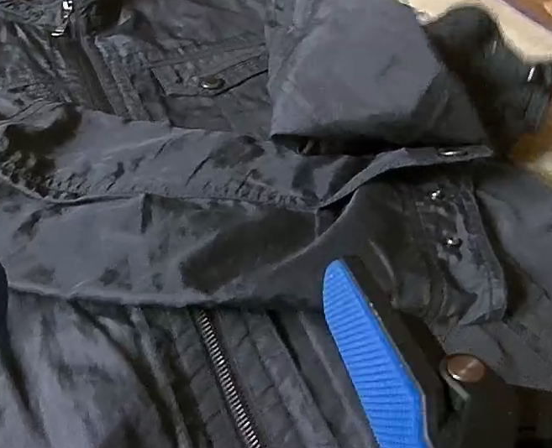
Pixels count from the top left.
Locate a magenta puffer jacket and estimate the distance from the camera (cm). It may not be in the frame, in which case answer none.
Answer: none
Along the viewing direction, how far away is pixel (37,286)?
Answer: About 22.7 centimeters.
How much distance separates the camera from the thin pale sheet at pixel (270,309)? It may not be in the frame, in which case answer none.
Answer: none
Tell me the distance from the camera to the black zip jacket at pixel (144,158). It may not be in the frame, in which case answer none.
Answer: About 31.6 centimeters.
